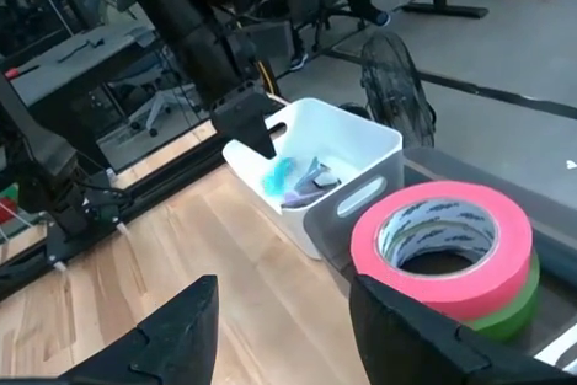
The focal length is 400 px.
### Euclidean distance, fingertips → the tape at x=442, y=235? Report lengths in millimeters. Digits only.
265

